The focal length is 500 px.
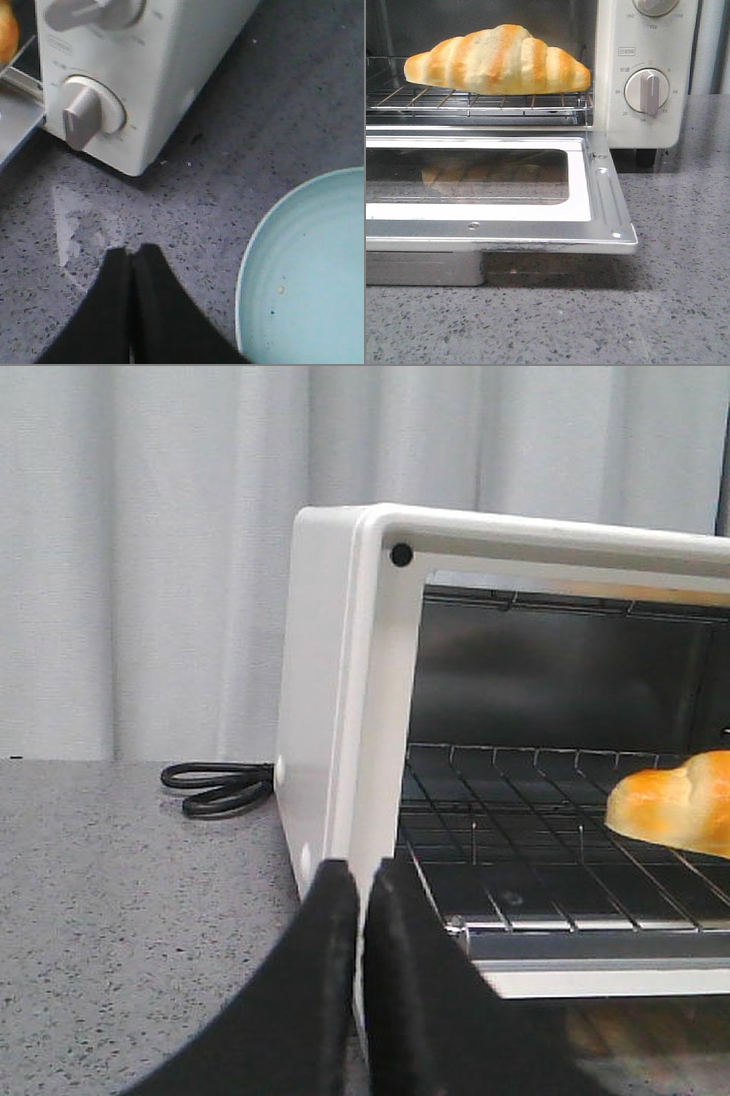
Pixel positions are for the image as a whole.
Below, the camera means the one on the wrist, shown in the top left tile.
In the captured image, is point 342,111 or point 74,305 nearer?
point 74,305

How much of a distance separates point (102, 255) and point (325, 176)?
14.3cm

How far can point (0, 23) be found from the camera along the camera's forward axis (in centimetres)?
23.4

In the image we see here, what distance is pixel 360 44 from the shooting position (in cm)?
42.6

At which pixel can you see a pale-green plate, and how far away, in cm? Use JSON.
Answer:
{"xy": [359, 272], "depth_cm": 31.8}

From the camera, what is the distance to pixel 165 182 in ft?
1.078

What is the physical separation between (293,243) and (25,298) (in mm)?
160

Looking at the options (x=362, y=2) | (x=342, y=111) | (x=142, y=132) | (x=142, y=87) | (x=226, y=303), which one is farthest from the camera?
(x=362, y=2)

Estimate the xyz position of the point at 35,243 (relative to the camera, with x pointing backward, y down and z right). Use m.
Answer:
(-0.291, 0.036, -0.085)

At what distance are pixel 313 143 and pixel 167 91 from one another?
172 millimetres

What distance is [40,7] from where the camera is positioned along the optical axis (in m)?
0.207

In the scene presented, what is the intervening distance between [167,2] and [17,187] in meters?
0.177

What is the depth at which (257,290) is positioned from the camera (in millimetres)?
297

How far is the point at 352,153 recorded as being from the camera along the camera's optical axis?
367mm

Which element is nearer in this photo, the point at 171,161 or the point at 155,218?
the point at 155,218

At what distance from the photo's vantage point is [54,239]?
0.294m

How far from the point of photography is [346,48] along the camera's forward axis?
1.384 feet

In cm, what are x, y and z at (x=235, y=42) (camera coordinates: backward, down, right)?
(-40.4, -11.2, 4.3)
